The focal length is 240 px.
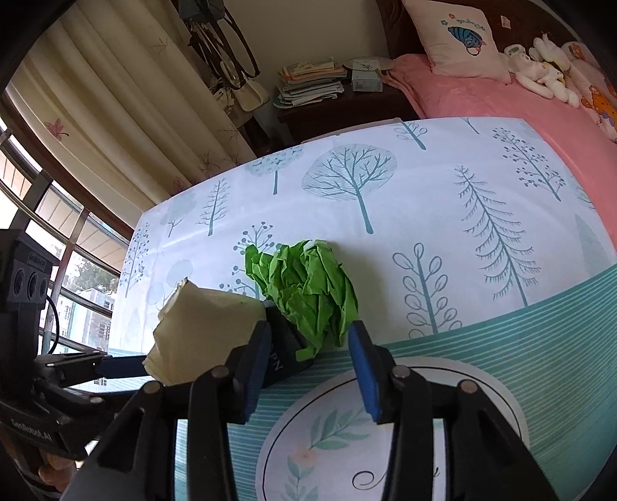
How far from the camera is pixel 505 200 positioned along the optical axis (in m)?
0.156

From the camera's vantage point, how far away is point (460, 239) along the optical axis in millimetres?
158

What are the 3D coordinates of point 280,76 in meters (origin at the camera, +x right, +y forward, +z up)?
(-0.117, 0.727, 0.769)

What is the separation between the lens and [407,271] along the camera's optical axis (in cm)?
16.2

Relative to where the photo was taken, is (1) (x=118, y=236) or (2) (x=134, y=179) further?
(1) (x=118, y=236)

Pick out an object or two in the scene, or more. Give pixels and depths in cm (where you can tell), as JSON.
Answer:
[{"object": "round printed motif", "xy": [386, 443], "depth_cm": 11.4}, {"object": "cream wad", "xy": [201, 332]}, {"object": "window", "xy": [91, 276]}, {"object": "green ball", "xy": [309, 293], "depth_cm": 14.4}, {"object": "black carton", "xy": [284, 347], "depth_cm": 14.2}, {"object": "pink bed", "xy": [501, 96]}]

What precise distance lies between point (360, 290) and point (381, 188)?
0.100 meters

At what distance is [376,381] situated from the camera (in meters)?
0.074

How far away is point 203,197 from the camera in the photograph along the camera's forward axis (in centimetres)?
28.5

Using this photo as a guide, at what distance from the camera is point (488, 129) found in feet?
0.649

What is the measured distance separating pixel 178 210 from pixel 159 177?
210mm

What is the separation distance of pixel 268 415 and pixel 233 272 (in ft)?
0.421

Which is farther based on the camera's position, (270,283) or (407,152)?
(407,152)

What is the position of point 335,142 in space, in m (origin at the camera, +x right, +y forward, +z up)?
(0.031, 0.253, 0.146)

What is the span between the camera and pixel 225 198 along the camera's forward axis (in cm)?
26.7

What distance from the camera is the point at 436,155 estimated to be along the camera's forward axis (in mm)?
202

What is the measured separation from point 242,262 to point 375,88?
2.505 feet

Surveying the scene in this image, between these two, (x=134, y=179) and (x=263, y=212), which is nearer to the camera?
(x=263, y=212)
